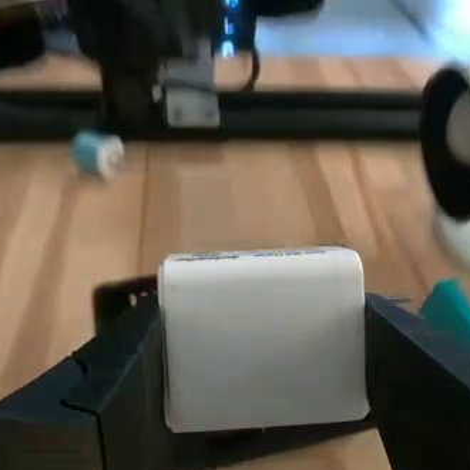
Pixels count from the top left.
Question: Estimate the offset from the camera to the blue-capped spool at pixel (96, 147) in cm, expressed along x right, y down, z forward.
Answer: [-11.1, -8.1, 40.1]

